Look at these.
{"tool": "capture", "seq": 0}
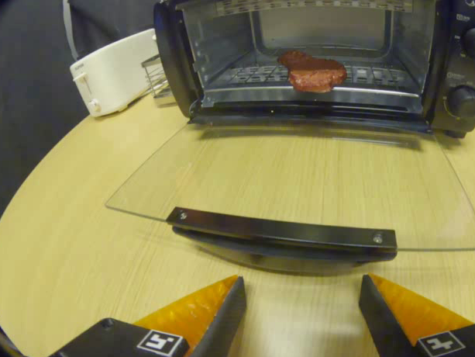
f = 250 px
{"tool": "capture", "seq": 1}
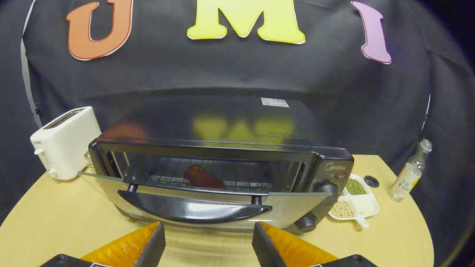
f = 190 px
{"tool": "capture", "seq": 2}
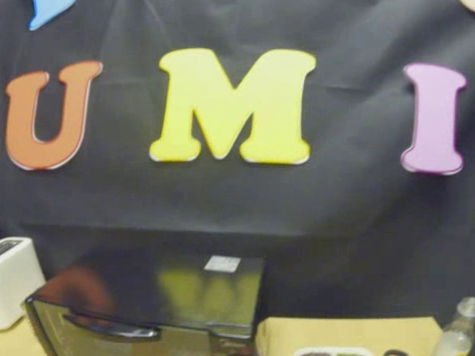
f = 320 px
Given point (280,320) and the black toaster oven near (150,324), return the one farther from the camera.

point (280,320)

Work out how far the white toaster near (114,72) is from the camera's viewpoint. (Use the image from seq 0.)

417 millimetres

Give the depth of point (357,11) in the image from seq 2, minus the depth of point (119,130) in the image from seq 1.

430 millimetres

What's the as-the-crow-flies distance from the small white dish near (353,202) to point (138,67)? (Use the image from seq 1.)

724 millimetres

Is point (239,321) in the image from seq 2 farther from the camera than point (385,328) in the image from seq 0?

yep

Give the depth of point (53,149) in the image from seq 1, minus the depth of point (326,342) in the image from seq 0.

188 millimetres

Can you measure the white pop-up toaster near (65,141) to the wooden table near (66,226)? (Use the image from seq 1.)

247 millimetres

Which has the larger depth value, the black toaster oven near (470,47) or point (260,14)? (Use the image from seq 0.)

point (260,14)

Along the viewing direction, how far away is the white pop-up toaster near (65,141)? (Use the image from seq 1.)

329 millimetres

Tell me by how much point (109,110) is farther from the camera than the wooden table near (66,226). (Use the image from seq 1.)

322 millimetres

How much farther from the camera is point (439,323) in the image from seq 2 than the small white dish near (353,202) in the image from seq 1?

336 millimetres

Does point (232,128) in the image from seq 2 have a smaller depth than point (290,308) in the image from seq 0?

nope

